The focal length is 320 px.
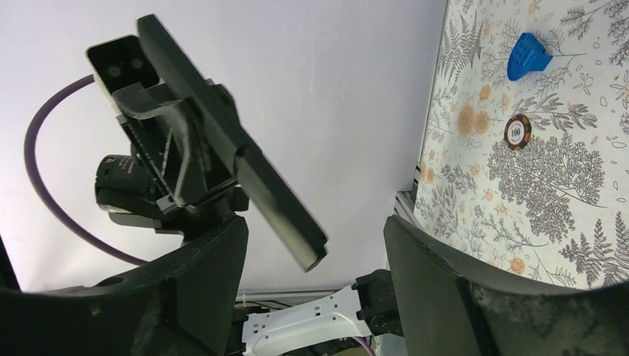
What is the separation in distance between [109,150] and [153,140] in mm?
545

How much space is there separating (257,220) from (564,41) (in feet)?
2.09

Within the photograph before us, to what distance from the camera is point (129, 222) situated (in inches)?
12.61

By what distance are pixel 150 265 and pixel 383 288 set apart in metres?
0.43

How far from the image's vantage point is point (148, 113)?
19.1 centimetres

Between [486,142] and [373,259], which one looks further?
[373,259]

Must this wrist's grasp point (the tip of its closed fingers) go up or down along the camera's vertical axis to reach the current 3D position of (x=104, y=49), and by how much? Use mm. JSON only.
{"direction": "up", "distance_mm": 121}

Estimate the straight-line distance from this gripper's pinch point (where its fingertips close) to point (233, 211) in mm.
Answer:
214

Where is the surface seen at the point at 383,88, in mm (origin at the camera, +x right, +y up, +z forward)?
(136, 191, 658)

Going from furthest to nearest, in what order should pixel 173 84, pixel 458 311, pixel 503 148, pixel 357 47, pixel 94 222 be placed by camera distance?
pixel 94 222, pixel 357 47, pixel 503 148, pixel 173 84, pixel 458 311

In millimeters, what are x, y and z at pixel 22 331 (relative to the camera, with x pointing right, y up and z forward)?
(-38, -19, 41)

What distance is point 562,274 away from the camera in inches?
11.88

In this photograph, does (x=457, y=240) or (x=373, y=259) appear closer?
(x=457, y=240)

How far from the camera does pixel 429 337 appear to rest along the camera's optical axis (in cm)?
9.1

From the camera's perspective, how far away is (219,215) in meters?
0.32

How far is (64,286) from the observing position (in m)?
0.80

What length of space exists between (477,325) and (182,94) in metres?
0.16

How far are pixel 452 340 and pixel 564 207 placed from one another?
0.30 m

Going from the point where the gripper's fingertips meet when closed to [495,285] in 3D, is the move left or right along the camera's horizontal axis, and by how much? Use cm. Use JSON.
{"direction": "right", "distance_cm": 3.8}

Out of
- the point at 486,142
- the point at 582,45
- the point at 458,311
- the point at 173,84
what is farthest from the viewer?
the point at 486,142

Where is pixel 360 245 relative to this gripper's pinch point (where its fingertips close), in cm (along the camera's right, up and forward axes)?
(11.0, -14.4, 67.3)

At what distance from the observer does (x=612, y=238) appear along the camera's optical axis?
0.838ft

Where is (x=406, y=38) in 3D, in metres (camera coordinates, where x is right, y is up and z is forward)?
(0.174, 0.279, 0.621)

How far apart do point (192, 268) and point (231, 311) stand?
4.5cm

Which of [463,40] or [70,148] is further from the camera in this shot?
[70,148]

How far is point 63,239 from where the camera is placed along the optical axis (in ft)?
2.43

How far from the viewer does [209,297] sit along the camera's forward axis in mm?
98
